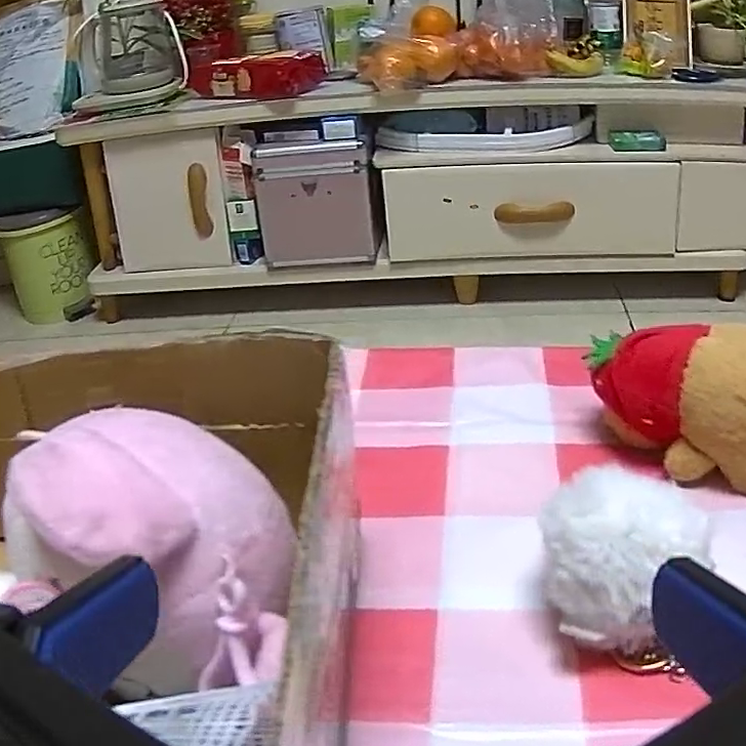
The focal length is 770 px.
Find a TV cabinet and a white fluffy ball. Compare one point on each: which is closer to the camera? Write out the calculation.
TV cabinet: at (516, 180), depth ≈ 124.2 cm
White fluffy ball: at (619, 549), depth ≈ 24.0 cm
Depths: 24.0 < 124.2
Closer to the camera: white fluffy ball
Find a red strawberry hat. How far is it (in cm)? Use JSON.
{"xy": [654, 378], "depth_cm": 32.5}
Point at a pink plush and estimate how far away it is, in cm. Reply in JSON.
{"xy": [148, 508], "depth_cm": 17.8}
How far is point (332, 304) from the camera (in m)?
1.403
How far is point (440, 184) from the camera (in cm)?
124.9
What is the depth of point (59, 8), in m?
1.331
